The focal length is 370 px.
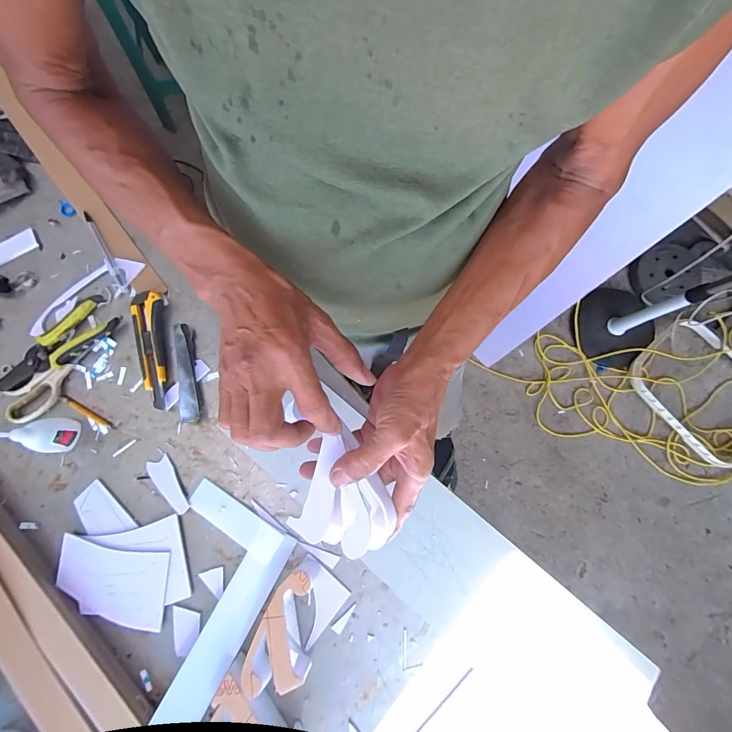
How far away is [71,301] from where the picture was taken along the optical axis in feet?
1.770

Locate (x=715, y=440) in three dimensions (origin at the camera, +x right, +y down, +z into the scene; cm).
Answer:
(113.0, 24.2, 120.2)

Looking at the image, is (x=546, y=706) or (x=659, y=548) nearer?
(x=546, y=706)

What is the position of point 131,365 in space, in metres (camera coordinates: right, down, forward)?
(-0.331, 0.000, 0.524)

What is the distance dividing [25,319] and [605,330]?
5.005 ft

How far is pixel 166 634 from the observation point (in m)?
0.461

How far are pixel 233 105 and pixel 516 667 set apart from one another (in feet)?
2.043

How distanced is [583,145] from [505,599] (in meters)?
0.490

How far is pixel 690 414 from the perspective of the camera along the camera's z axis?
1218 mm

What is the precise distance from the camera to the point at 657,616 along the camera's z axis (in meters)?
1.141

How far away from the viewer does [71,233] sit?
56.6 cm

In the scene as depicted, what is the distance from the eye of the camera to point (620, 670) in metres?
0.442

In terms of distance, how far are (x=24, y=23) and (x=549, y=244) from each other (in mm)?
403

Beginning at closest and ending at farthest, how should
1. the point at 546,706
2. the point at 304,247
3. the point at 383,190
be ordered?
1. the point at 383,190
2. the point at 304,247
3. the point at 546,706

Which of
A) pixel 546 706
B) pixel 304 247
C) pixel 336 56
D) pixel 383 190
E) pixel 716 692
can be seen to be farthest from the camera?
pixel 716 692

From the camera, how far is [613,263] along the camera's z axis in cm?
78.3

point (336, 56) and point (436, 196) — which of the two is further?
point (436, 196)

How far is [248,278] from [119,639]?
496 mm

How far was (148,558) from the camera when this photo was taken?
47.4cm

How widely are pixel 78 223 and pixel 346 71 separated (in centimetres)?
56.6

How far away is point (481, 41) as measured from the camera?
0.181 meters

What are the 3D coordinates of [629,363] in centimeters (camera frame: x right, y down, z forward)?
(88.4, -0.7, 124.9)

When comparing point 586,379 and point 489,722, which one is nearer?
point 489,722
